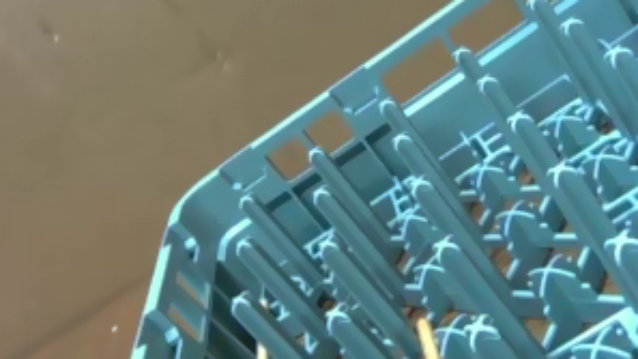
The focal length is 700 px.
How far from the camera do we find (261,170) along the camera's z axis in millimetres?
491

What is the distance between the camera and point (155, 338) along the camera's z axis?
369mm

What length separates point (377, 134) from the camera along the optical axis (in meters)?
0.479

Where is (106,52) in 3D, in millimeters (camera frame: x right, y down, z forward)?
(-187, -112, 611)

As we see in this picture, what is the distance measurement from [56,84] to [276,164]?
258 millimetres

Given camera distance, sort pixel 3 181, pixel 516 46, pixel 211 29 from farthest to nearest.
pixel 3 181
pixel 211 29
pixel 516 46

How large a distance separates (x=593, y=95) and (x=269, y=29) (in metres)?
0.286

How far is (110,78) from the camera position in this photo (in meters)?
0.622

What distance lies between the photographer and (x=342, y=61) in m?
0.611

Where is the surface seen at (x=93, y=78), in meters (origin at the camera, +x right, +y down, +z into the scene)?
(-0.202, -0.091, 0.623)

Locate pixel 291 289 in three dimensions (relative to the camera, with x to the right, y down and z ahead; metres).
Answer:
(-0.016, 0.064, 0.419)

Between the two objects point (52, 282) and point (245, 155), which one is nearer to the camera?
point (245, 155)

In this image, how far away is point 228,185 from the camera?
495 millimetres

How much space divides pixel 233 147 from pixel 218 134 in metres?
0.019

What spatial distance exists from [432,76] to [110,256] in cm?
40.1

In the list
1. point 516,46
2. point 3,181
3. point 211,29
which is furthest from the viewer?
point 3,181

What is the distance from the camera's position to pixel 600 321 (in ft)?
1.012

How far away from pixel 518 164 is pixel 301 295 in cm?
15.7

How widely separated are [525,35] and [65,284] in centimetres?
52.4

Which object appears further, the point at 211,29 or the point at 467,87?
the point at 211,29

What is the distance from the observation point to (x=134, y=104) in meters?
0.633

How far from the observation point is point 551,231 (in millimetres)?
371

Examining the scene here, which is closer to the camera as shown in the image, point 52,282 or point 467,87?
point 467,87
